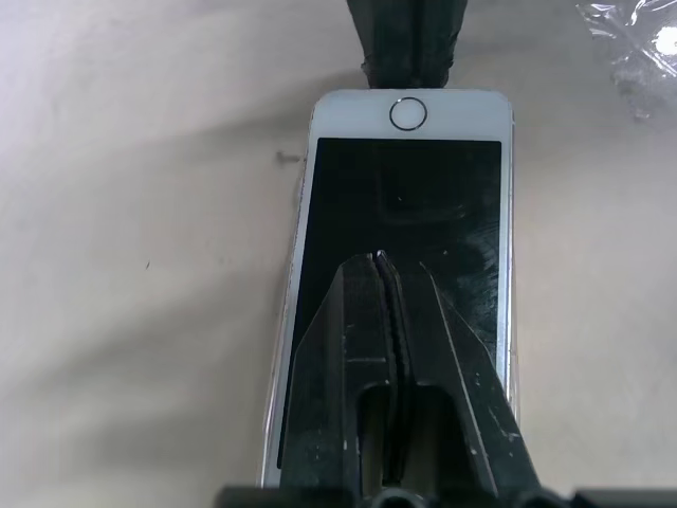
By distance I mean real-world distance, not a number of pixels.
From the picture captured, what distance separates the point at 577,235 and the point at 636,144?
32 mm

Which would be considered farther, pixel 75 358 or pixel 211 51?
pixel 211 51

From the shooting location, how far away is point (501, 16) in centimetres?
12.8

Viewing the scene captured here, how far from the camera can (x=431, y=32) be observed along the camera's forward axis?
0.101 m

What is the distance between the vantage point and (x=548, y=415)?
0.092 meters

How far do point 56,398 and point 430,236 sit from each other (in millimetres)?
105

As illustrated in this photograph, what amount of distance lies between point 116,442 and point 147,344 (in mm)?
25

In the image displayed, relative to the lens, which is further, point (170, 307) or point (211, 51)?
point (211, 51)

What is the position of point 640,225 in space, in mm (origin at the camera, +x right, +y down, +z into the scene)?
(75, -7, 102)

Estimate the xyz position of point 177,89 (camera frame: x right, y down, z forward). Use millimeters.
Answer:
(-53, -55, 137)

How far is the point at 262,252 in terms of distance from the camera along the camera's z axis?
11.5 cm

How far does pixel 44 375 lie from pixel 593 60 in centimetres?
17.7

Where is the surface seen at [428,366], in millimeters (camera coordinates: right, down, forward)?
(13, 16, 60)

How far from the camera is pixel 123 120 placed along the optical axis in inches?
5.37

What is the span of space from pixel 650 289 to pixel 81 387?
0.472ft

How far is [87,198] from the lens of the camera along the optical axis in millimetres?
128

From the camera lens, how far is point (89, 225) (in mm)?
124

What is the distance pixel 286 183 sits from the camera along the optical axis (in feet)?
0.394

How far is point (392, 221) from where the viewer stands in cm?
10.4

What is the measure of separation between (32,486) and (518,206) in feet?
0.463
